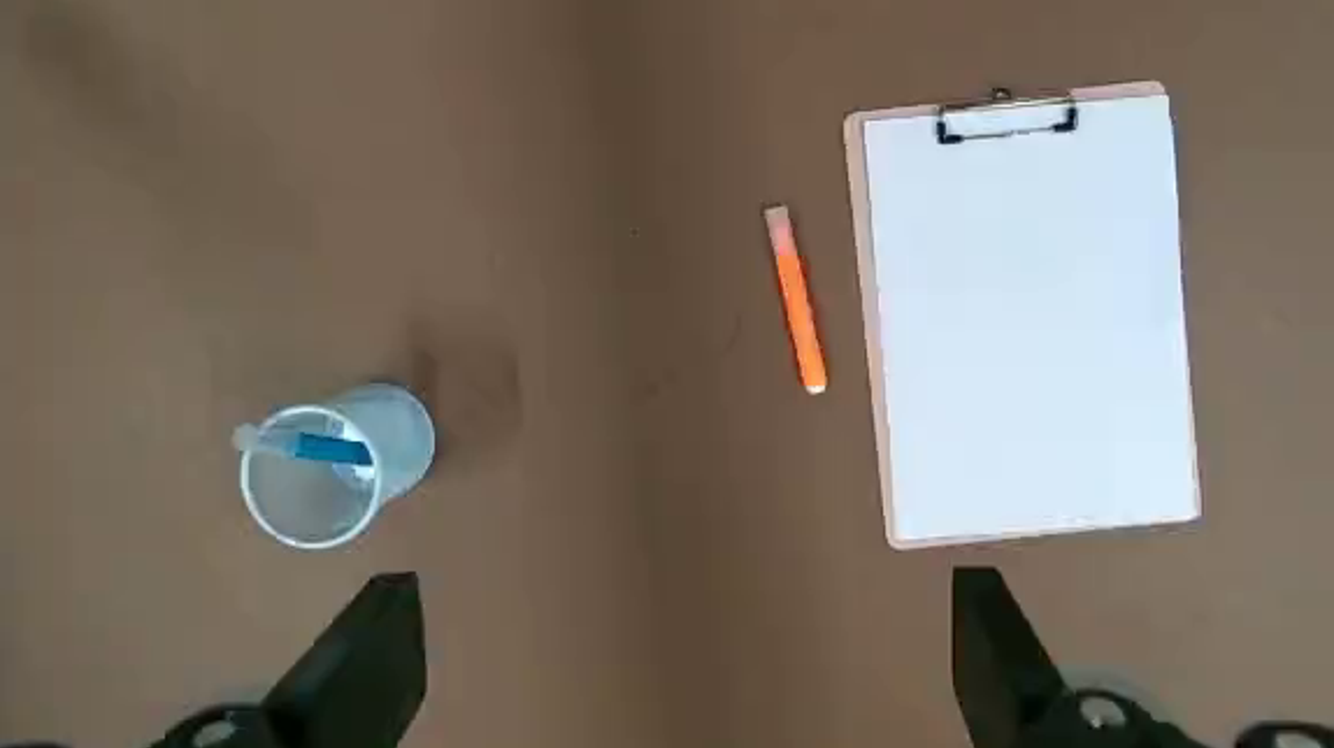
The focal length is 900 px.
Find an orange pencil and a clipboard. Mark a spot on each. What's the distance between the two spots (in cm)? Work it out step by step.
Orange pencil: pixel (779, 226), depth ≈ 63.1 cm
Clipboard: pixel (1016, 219), depth ≈ 62.6 cm
Difference in the image plane ≈ 16.5 cm
Depth difference = 63.1 - 62.6 = 0.5 cm
Total distance = √(difference in the image plane² + depth difference²) = √(16.5² + 0.5²) = 16.5 cm
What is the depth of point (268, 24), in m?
0.640
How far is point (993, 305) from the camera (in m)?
0.630
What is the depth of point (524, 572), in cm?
64.9
